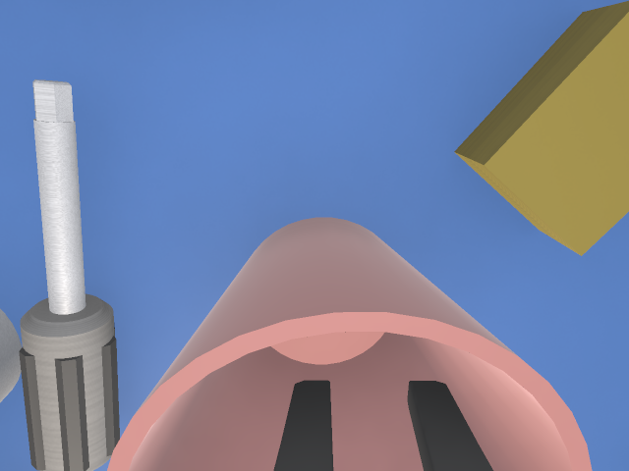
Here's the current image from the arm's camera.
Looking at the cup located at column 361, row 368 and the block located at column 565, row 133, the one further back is the cup.
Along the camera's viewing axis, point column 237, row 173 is 6 inches out.
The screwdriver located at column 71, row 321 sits 5 inches from the camera.
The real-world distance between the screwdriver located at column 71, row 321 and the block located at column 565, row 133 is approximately 6 inches.
